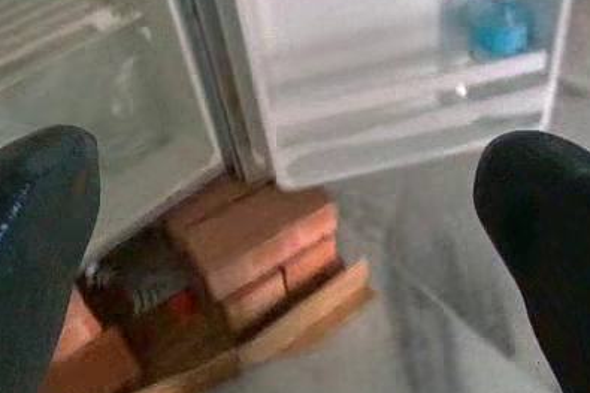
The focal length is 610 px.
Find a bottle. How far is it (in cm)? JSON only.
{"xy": [499, 14], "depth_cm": 67.4}
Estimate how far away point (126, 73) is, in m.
0.82
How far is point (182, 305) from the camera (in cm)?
97.6
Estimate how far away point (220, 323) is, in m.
0.89
